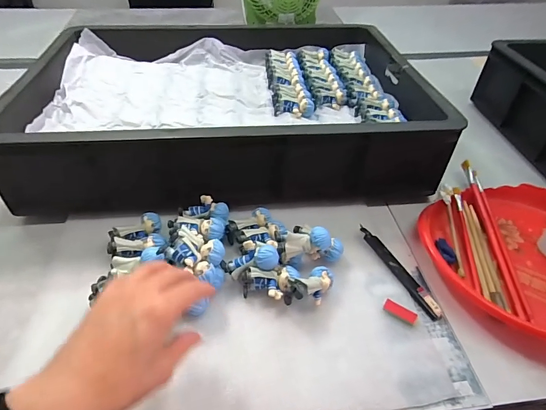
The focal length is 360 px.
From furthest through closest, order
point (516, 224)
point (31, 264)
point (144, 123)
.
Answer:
point (144, 123) > point (516, 224) > point (31, 264)

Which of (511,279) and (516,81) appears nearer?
(511,279)

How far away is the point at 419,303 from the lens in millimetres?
397

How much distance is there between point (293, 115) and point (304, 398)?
39.5 centimetres

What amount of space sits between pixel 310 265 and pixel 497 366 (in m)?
0.215

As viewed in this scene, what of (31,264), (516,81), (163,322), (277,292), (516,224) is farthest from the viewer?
(516,81)

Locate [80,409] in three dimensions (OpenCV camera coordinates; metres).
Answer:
(-0.106, 0.113, 0.200)

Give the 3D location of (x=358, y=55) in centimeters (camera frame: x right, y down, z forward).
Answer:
(16.9, -29.7, 72.0)

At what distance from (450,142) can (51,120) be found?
0.564m

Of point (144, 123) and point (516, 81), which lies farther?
point (516, 81)

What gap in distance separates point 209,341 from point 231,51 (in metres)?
0.563

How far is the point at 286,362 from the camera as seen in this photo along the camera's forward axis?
348 mm

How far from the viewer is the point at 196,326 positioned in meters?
0.373

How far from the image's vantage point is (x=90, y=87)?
0.580m

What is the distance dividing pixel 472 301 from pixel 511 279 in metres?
0.074

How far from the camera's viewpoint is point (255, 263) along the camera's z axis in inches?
15.52

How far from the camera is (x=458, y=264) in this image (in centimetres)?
43.1

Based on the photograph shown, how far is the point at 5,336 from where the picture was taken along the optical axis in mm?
364

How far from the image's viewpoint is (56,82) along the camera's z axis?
0.578 metres

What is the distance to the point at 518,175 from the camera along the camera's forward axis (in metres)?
0.564

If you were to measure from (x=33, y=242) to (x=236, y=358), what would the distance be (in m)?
0.302

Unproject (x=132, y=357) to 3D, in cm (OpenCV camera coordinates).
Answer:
(-8.6, 9.3, 22.1)

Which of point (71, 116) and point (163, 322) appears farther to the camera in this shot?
point (71, 116)
